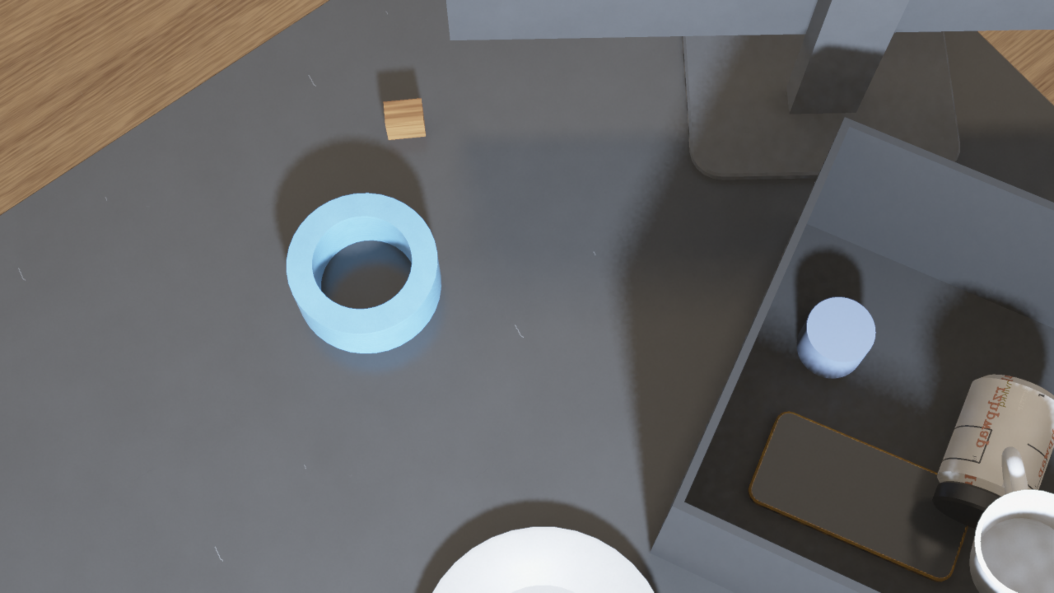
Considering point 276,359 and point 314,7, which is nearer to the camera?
point 276,359

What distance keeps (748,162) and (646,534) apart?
313 millimetres

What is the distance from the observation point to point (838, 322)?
3.395 ft

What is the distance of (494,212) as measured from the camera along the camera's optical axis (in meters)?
1.115

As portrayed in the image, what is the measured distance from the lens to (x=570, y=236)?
3.633 feet

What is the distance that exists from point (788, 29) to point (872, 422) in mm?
307

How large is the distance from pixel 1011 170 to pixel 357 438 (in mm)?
570

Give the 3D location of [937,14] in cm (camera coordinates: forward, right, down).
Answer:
(104.4, 31.0, -21.3)

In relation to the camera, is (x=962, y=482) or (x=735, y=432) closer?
(x=962, y=482)

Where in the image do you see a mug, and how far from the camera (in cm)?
[1015, 537], 94.7 cm

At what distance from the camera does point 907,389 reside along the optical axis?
1.060 m

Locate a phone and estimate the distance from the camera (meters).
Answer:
(856, 496), 1.023 meters

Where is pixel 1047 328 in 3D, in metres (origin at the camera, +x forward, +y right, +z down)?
(1.077, 0.406, 0.025)

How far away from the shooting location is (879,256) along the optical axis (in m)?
1.098

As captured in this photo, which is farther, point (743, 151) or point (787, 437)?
point (743, 151)

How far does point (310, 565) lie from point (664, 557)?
0.855 ft

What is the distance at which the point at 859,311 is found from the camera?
1.038 metres

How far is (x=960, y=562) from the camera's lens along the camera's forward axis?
3.329 ft

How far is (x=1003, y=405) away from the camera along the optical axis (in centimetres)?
97.8
